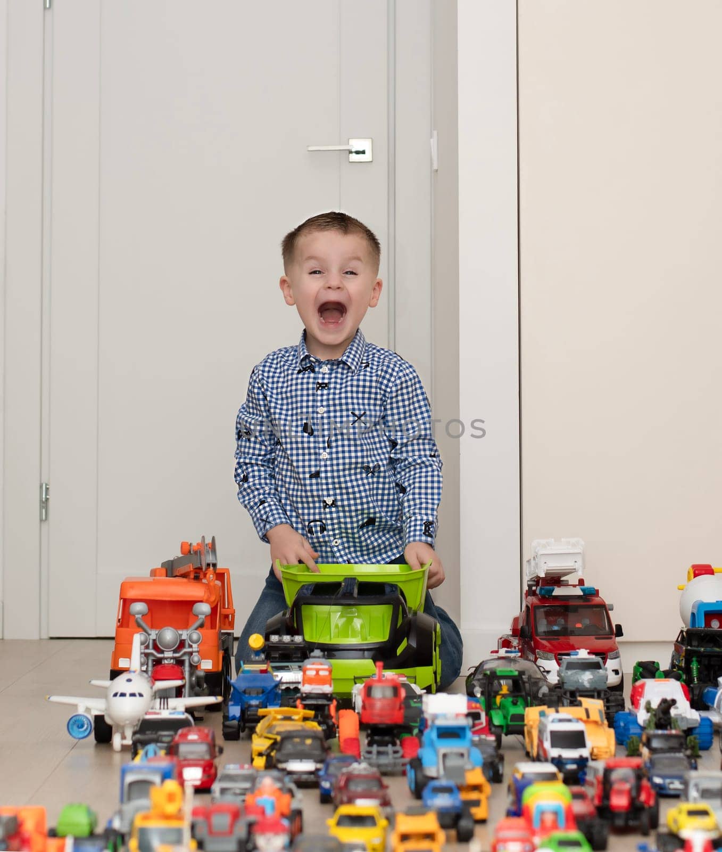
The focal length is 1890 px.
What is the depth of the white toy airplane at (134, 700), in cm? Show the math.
Edge pixels: (48, 697), (221, 701)
Real span ≈ 25.3 cm
Apparent span = √((221 − 48)² + (701 − 697)²) = 173 px
Depth = focal length × real span / apparent span = 1890 × 25.3 / 173 = 276.4 cm
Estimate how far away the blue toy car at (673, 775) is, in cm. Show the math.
Edge pixels: (645, 766), (695, 766)
Real span ≈ 6.8 cm
Apparent span = 695 − 645 = 50 px
Depth = focal length × real span / apparent span = 1890 × 6.8 / 50 = 257.0 cm
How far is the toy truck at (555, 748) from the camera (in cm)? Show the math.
Edge pixels: (565, 713), (565, 783)
Real span ≈ 9.8 cm
Apparent span = 783 − 713 = 70 px
Depth = focal length × real span / apparent span = 1890 × 9.8 / 70 = 264.6 cm
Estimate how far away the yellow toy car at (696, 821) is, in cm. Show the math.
Edge pixels: (665, 820), (717, 820)
Real span ≈ 5.8 cm
Apparent span = 717 − 665 = 52 px
Depth = focal length × real span / apparent span = 1890 × 5.8 / 52 = 210.8 cm
